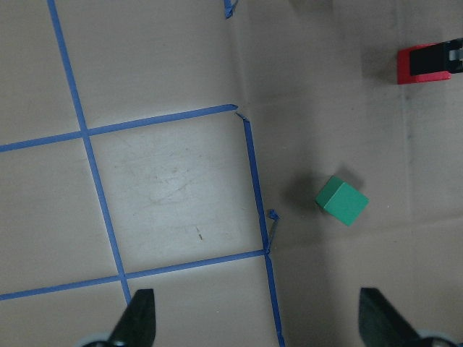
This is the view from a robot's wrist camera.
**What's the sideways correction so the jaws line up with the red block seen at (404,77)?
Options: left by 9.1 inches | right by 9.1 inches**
right by 9.1 inches

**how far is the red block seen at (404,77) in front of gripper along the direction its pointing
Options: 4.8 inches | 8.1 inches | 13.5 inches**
13.5 inches

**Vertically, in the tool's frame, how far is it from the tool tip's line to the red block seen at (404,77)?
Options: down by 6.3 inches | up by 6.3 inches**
up by 6.3 inches

